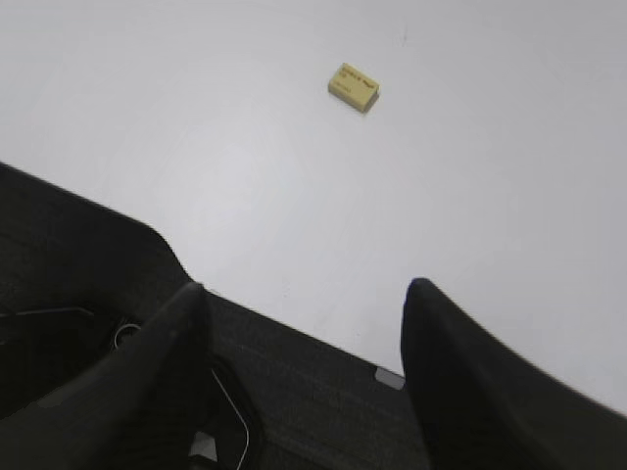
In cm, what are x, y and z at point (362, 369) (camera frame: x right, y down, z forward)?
(9.8, 31.7, 100.1)

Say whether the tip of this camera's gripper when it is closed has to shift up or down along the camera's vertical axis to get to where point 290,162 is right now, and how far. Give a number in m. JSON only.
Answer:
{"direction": "up", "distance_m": 0.065}

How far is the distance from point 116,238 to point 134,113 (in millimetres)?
751

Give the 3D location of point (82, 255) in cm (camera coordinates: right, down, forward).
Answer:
(-48.8, 8.0, 101.5)

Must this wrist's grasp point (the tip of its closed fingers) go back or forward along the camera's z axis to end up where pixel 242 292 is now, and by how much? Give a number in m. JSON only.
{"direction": "forward", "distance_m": 0.195}

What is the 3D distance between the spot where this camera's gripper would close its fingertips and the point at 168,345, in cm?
4.2

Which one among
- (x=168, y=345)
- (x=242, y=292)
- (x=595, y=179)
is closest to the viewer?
(x=168, y=345)

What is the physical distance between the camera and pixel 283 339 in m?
1.011

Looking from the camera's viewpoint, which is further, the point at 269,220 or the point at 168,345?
the point at 269,220

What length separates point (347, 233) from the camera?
0.329m

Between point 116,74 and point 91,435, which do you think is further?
point 116,74

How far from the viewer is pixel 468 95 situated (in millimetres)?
361

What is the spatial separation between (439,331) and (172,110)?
0.301 meters

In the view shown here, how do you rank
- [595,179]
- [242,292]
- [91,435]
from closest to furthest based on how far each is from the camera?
[91,435] → [242,292] → [595,179]

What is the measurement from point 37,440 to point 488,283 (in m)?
0.303

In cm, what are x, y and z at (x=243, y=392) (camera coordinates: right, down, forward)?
(-14.4, 34.9, 96.3)

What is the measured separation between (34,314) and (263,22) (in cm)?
74.5

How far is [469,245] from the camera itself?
0.330m

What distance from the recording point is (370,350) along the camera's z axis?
309mm

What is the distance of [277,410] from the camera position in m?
0.978

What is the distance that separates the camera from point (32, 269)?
1004 millimetres

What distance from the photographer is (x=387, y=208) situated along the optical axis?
0.335m

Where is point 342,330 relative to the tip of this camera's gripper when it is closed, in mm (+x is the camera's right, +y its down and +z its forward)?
(19, 48, 191)

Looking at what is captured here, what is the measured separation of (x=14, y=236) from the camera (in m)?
1.020

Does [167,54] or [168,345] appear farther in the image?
[167,54]

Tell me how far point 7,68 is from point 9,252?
0.800m

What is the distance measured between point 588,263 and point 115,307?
90.2 centimetres
